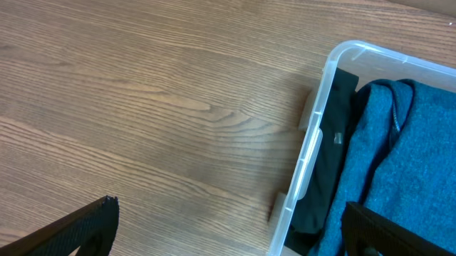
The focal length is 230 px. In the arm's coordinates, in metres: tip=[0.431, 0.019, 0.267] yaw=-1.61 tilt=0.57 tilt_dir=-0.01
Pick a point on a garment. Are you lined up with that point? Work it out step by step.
Garment: at (312, 205)
Spot straight below the gripper: (231, 170)
Error right in the image ≈ 0.090 m
Error up in the image ≈ -0.031 m
Image right, in the arm's axes = (cos(yaw), sin(yaw)) = (cos(-1.61), sin(-1.61)) = (-0.039, -0.999)
Image up, in the arm's axes = (-sin(yaw), cos(yaw)) = (0.999, -0.039)
Move = error right · image right + error up · image up = 0.090 · (-0.039, -0.999) + (-0.031) · (0.999, -0.039) = (-0.034, -0.089) m
Goal = tip + move = (0.431, 0.019) + (-0.034, -0.089) = (0.397, -0.070) m
Distance to move = √((-0.034)² + (-0.089)²) = 0.095 m
Lined up (within 0.02 m)? 0.095 ≥ 0.02, so no
